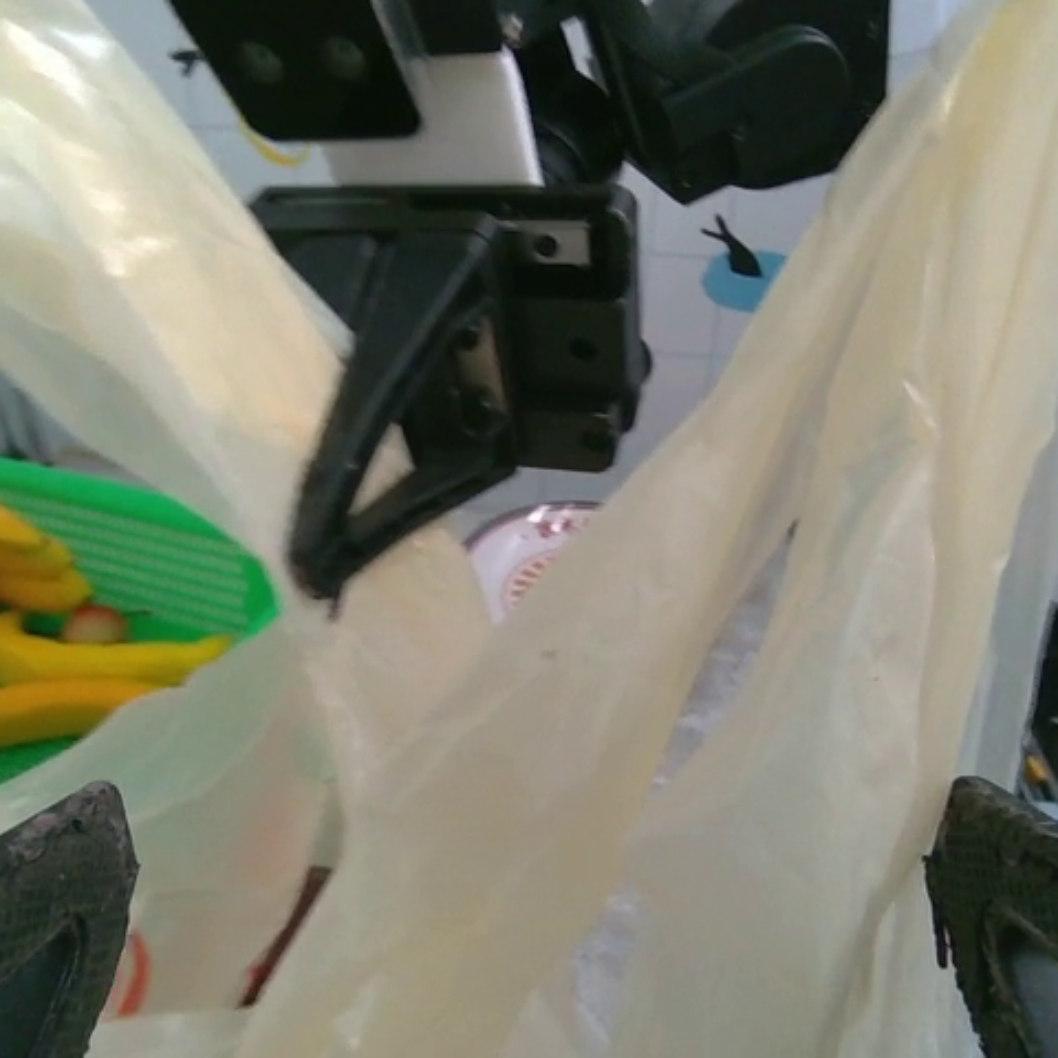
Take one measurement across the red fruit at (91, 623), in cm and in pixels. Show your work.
Real size ~ 3.7 cm
Endpoints: (65, 623), (126, 623)
Size in the image = 126 - 65 = 61 px
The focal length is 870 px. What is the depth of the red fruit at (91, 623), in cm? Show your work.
Distance = focal length * real size / size in the image = 870 * 3.7 / 61 = 52.8 cm
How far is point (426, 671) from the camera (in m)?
0.211
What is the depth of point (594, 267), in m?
0.201
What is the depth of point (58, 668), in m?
0.507
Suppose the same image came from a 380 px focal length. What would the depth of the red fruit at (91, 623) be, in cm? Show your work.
Distance = focal length * real size / size in the image = 380 * 3.7 / 61 = 23.0 cm
